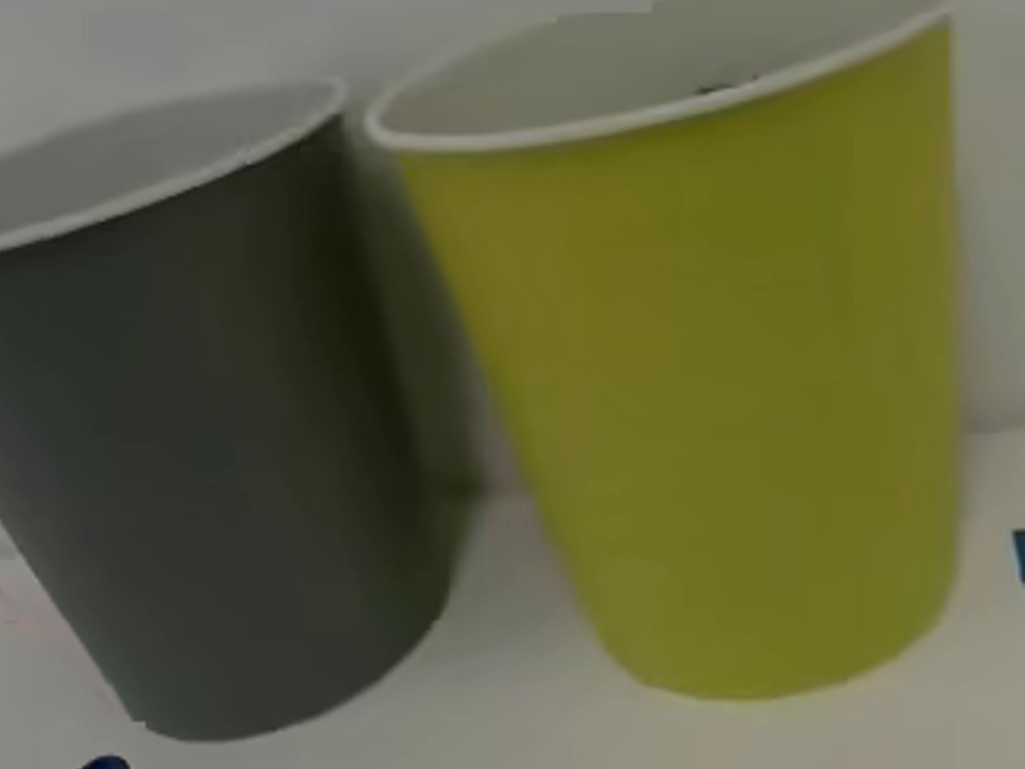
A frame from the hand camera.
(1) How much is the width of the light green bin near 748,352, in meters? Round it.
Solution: 0.17 meters
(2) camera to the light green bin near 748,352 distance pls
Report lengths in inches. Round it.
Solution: 15 inches
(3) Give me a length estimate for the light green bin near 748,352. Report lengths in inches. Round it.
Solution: 11 inches
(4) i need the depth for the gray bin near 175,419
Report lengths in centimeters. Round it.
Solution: 43 centimeters
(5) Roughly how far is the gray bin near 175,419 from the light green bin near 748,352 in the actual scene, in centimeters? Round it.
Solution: 20 centimeters
